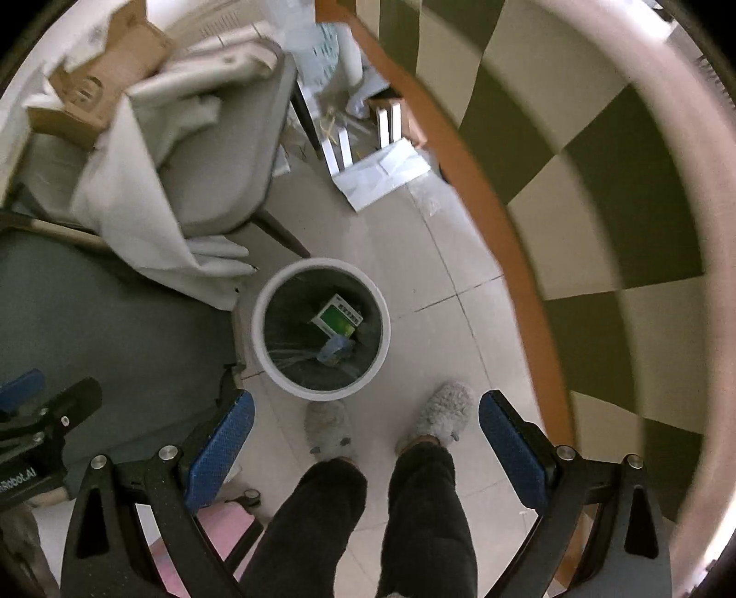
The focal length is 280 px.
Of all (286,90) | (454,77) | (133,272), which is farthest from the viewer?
(133,272)

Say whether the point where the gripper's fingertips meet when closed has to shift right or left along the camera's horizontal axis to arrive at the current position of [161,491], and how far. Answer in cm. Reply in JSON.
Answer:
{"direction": "left", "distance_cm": 5.2}

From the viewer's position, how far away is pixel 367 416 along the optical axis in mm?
717

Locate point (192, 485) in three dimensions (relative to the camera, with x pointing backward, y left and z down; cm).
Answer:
(-5.4, 4.6, 4.6)

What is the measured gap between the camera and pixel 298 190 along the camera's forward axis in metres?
0.755

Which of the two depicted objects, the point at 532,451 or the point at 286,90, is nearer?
the point at 532,451

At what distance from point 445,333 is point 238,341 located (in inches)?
22.43

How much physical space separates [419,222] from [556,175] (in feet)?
2.130

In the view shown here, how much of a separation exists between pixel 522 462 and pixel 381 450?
72.2 cm

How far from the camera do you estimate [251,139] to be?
0.323 metres

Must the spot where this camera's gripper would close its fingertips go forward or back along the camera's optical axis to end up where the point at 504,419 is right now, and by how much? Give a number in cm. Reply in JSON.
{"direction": "back", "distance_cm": 4.6}

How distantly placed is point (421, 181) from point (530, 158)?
26.79 inches

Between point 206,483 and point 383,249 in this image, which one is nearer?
point 206,483

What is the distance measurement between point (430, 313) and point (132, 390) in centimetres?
69.3

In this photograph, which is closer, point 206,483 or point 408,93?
point 206,483

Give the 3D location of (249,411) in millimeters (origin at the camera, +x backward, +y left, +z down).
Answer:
(-102, 46, 40)

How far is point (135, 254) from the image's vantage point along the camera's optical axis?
0.332 metres

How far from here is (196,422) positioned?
0.525 meters

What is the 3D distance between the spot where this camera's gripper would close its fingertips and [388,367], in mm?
603

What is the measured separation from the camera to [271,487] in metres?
0.722

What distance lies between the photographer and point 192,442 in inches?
2.68

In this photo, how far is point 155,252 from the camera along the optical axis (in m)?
0.339

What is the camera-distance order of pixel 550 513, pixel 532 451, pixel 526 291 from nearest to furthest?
1. pixel 550 513
2. pixel 532 451
3. pixel 526 291

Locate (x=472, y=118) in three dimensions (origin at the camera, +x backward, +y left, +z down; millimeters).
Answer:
(-152, -73, -132)

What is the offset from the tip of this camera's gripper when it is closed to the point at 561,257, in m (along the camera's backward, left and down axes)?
(-0.004, -0.112, -0.068)

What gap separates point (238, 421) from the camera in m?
0.092

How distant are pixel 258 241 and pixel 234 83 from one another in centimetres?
47.9
